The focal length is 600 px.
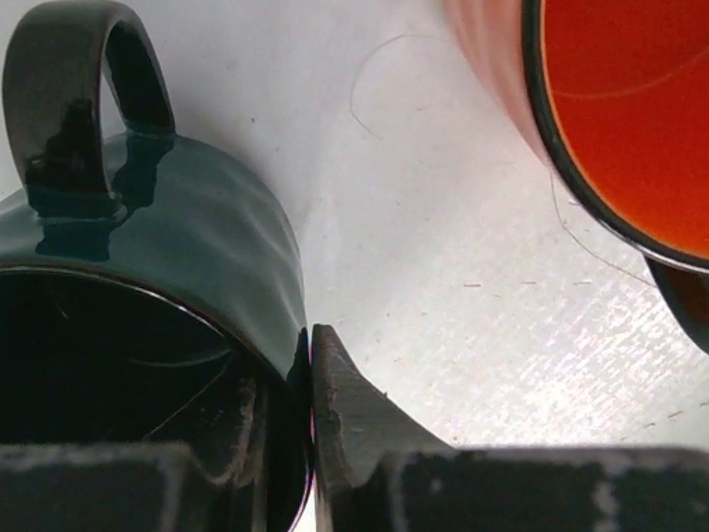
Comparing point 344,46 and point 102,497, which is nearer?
point 102,497

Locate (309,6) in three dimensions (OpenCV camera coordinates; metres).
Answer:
(-0.012, -0.066, 0.153)

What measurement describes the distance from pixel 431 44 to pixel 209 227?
0.269 ft

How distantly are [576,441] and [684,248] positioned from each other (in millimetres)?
158

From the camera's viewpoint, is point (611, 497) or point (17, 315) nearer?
point (611, 497)

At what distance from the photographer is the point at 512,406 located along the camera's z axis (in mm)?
223

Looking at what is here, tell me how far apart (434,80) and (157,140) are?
0.246ft

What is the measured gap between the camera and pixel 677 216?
0.104 meters

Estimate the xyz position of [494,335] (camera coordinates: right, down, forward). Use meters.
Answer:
(0.047, 0.023, 0.207)

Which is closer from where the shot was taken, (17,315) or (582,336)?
(17,315)

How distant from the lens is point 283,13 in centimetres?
15.3

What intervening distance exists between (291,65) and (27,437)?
0.116 meters

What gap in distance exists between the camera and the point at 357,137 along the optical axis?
0.560ft

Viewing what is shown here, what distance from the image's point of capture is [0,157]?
168 millimetres

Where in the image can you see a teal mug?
[132, 279]

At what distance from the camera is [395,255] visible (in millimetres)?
190

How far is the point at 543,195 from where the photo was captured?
182 millimetres

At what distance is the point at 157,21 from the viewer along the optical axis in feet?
0.499
